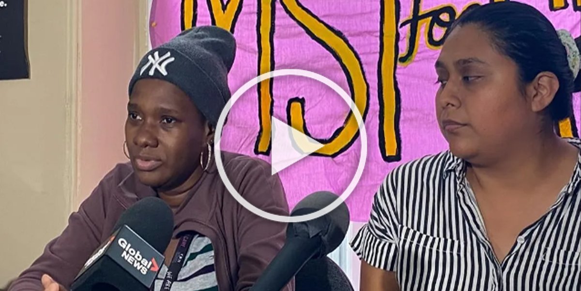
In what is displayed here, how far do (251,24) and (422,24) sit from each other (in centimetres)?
35

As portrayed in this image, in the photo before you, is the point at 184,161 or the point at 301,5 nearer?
the point at 184,161

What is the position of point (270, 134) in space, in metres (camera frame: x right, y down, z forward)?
(-0.04, -0.02, 1.47)

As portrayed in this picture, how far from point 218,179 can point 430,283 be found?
38 cm

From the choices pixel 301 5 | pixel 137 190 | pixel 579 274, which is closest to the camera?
pixel 579 274

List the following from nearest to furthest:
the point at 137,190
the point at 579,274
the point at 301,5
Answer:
the point at 579,274, the point at 137,190, the point at 301,5

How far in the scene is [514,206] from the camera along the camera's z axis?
111cm

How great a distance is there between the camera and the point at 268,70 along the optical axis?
4.92ft

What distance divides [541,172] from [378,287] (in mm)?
300

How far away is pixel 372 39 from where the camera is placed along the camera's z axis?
141cm

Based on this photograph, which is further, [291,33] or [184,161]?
[291,33]

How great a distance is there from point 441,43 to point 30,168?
0.90 metres

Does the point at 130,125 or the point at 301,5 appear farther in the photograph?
the point at 301,5

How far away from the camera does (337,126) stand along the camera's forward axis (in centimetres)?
143

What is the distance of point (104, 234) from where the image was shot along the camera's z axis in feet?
4.02

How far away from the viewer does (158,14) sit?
159 centimetres

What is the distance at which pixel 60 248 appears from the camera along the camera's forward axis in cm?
122

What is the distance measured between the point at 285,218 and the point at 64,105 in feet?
2.17

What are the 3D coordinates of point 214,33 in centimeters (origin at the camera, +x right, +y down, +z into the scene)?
(-13, -19, 129)

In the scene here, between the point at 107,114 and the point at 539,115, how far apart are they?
0.93 metres

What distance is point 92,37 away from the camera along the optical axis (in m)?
1.60

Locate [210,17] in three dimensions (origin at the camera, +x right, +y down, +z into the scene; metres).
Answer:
(-0.16, -0.26, 1.52)

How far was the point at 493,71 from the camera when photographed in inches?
42.1
